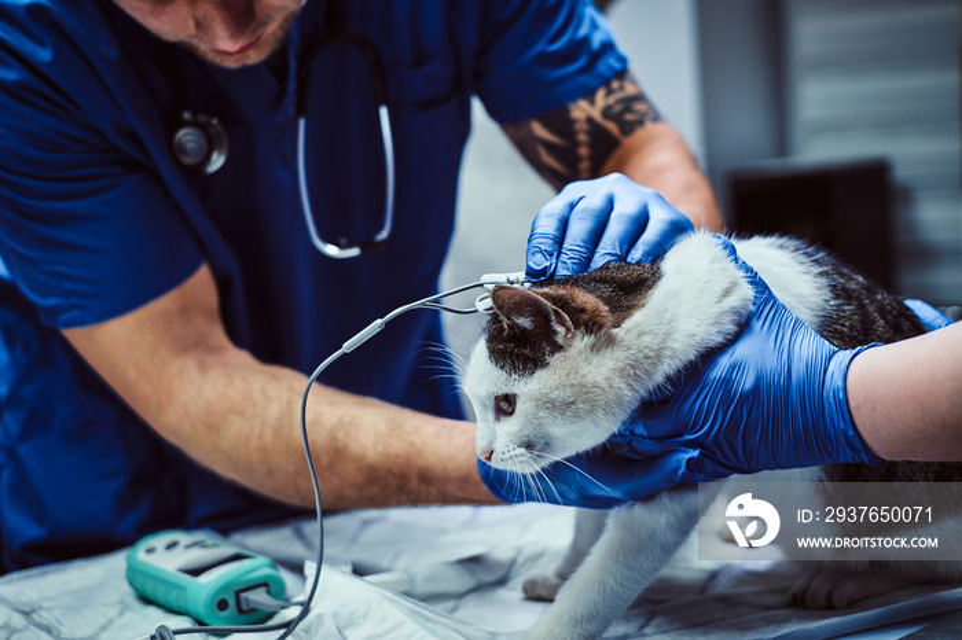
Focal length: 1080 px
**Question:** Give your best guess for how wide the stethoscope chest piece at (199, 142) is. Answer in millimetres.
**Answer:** About 45 millimetres, judging by the image.

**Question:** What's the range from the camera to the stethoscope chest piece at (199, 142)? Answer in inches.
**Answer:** Somewhere near 28.7 inches.

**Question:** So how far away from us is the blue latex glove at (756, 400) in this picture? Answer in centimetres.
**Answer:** 56.5 centimetres from the camera.

